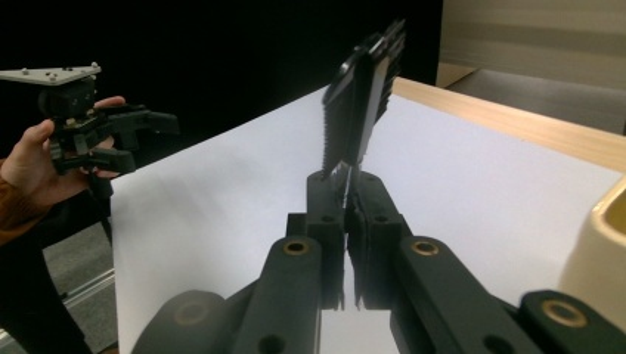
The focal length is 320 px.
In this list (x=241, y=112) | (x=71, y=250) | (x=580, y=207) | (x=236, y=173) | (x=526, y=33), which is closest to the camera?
(x=580, y=207)

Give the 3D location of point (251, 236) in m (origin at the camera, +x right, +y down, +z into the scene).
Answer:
(-0.070, 0.070, 0.369)

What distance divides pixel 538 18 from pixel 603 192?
1.315 m

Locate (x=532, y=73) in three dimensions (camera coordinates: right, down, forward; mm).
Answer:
(962, -451, 1391)

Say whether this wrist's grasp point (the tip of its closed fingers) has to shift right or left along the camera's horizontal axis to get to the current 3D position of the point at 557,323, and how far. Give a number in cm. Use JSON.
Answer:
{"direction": "right", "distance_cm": 2.9}

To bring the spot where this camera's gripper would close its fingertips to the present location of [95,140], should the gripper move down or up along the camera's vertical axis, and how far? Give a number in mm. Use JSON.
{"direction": "up", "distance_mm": 46}

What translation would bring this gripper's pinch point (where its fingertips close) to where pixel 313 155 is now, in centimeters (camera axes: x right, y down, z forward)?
(-0.7, -3.7, 36.6)

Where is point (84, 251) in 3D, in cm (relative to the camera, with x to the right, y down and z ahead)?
(-107.7, 35.9, 150.8)

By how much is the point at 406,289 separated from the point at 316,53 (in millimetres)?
1082

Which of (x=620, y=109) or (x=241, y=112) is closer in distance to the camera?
(x=241, y=112)

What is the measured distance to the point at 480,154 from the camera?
1.307 ft

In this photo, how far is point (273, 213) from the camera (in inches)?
15.50

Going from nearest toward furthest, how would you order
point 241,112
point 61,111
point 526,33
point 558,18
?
point 61,111
point 241,112
point 558,18
point 526,33

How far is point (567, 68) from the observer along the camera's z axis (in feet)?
4.169

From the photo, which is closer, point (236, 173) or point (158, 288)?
point (158, 288)

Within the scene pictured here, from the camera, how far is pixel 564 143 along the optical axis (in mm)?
410

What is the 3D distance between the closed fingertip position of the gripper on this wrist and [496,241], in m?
0.250

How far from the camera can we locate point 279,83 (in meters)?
1.030

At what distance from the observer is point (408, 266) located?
64mm

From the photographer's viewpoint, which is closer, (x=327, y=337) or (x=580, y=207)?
(x=327, y=337)

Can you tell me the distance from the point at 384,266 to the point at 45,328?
594mm

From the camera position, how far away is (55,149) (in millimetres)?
311

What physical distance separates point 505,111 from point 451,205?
0.258m

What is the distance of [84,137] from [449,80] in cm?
203.0

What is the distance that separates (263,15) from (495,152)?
2.549 ft

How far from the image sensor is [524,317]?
53 millimetres

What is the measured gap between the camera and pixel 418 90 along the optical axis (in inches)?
24.59
